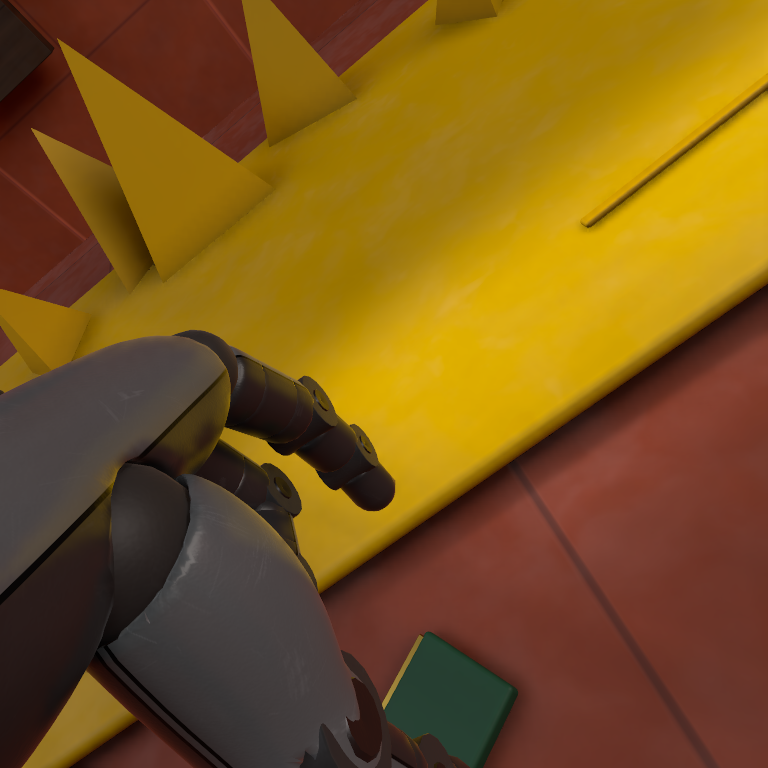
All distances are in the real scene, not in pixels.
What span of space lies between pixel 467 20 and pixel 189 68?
1.02 metres

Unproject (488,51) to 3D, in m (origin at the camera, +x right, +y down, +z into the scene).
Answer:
(0.088, -0.280, 0.516)

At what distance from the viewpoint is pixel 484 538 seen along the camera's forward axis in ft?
0.93

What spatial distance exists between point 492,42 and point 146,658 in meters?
0.56

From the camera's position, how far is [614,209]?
1.080ft

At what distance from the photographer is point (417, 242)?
414 millimetres

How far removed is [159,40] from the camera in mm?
1333

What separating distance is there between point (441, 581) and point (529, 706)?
0.215 feet

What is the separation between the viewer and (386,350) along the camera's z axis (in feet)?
1.21

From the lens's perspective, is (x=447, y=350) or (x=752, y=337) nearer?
(x=752, y=337)

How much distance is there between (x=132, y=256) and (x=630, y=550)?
594 mm

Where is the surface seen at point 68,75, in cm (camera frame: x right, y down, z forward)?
(-67.9, -66.4, 132.2)

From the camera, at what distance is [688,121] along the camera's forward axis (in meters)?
0.34

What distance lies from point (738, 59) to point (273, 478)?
351 mm

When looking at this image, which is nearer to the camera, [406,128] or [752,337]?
[752,337]

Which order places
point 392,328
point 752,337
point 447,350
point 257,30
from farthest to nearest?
point 257,30 → point 392,328 → point 447,350 → point 752,337

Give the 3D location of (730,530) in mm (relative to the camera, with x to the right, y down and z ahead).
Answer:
(129, 54, 228)

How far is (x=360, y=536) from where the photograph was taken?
29.9cm

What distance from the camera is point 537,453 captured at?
0.29m

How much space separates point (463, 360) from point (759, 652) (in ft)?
0.59

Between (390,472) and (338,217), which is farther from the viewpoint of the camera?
(338,217)

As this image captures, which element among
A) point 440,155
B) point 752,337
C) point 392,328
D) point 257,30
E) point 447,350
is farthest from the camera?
point 257,30

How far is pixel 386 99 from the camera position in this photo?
1.891ft
